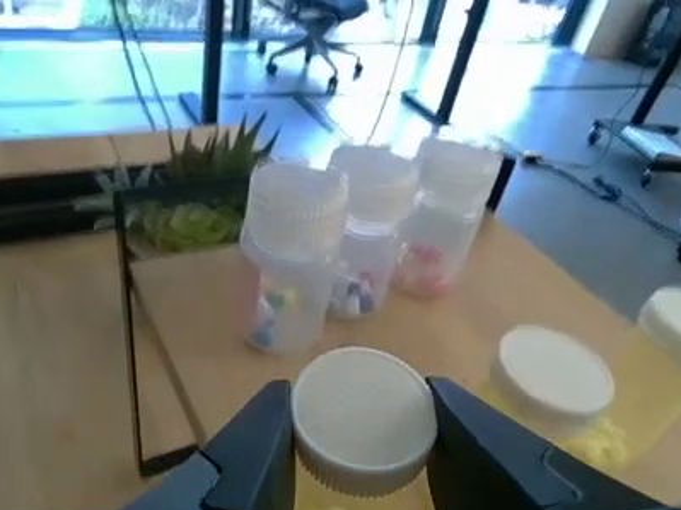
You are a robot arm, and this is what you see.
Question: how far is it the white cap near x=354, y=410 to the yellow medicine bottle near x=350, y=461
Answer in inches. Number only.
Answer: 0.4

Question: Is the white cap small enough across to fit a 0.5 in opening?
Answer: no

